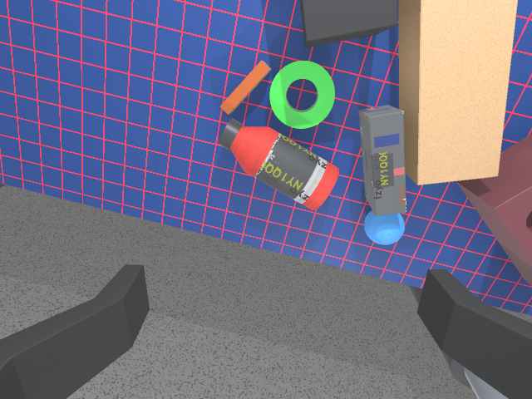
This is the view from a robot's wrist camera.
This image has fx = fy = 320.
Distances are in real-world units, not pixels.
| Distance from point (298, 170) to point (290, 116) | 5.8 cm |
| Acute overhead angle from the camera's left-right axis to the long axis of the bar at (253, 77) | 45 deg |
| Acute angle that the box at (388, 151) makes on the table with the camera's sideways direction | 79 deg |
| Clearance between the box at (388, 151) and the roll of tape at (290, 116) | 2.9 cm |
